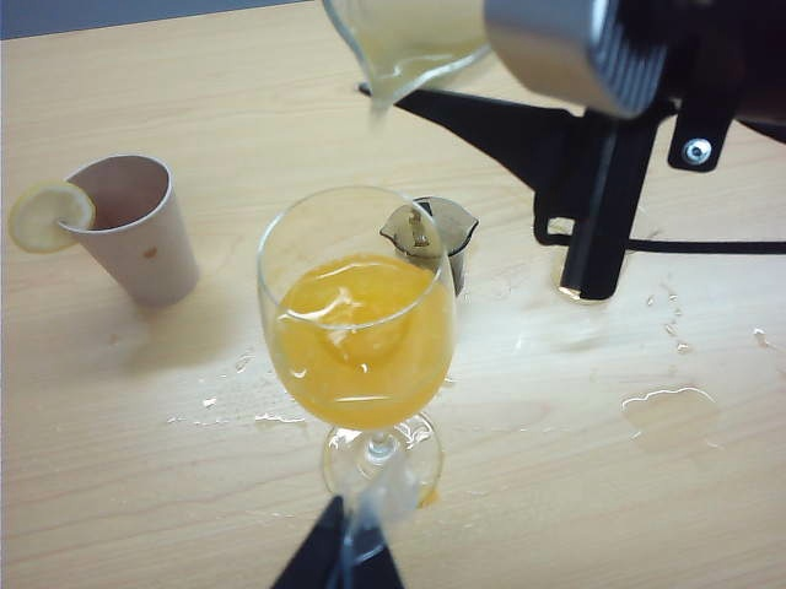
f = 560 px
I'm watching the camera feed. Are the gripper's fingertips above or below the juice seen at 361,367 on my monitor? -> In the 2D image, the gripper's fingertips are below the juice seen at 361,367.
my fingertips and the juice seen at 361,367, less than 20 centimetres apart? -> Yep.
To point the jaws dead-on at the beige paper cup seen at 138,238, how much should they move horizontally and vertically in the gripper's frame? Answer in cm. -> You'd move 16 centimetres to the left and 6 centimetres down.
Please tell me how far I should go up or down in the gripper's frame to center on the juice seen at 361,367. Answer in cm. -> The up/down move of the end effector in its own frame that lines it up with the juice seen at 361,367 is 4 centimetres down.
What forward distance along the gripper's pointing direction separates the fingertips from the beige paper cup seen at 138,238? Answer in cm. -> Roughly 26 centimetres.
